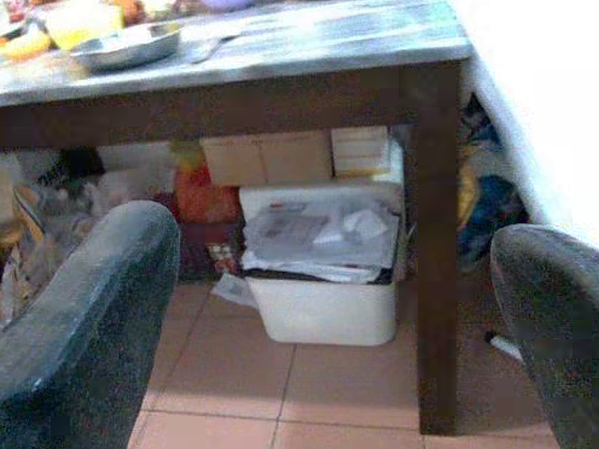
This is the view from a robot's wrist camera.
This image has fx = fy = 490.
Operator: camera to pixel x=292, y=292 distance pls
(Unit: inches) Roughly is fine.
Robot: 40 inches
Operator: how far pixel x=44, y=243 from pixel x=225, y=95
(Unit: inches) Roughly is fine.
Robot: 32 inches
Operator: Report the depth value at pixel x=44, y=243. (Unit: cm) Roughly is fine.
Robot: 119 centimeters
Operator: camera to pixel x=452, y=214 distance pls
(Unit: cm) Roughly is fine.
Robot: 64 centimeters
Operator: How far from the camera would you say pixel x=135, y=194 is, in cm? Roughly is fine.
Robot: 135 centimeters
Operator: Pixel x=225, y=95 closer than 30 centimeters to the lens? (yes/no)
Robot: no
